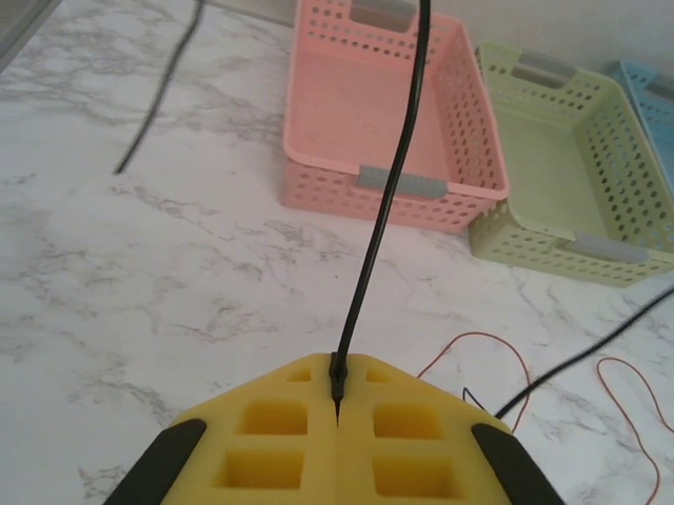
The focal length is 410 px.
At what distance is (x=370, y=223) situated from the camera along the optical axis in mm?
421

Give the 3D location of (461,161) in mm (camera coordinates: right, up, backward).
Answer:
(142, 101, -459)

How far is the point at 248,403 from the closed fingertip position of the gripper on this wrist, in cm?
3.0

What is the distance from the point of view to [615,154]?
516mm

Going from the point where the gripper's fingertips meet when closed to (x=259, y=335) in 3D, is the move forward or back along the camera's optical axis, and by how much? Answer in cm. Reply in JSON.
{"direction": "forward", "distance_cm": 23.9}

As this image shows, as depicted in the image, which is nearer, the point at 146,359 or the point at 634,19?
the point at 146,359

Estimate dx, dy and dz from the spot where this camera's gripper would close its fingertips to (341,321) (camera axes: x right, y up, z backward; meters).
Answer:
(0.005, -0.031, -0.264)

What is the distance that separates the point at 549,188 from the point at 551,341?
21.2 centimetres

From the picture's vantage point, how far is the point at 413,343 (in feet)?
1.198

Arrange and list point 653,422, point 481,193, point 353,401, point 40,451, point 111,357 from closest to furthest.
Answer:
point 353,401, point 40,451, point 111,357, point 481,193, point 653,422

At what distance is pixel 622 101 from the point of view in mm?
523

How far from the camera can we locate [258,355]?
0.326 metres

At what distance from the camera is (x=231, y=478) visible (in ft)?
0.200

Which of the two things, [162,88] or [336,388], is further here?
[162,88]

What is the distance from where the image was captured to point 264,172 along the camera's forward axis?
421 millimetres

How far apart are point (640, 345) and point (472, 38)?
45.7 cm

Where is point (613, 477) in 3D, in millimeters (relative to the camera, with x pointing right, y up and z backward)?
(238, -193, -348)

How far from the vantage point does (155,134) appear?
1.351ft

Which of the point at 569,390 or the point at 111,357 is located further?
the point at 569,390

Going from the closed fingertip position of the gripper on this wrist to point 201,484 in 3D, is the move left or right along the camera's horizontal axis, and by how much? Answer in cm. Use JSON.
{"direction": "left", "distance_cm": 1.8}

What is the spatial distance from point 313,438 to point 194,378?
0.273 metres

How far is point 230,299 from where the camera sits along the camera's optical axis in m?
0.344

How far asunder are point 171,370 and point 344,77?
1.337 ft

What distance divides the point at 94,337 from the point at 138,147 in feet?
0.628

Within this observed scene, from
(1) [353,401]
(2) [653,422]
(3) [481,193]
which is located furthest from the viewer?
(2) [653,422]

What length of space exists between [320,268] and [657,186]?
39.0 cm

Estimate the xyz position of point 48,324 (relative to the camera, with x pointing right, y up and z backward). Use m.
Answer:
(-0.210, -0.054, -0.299)
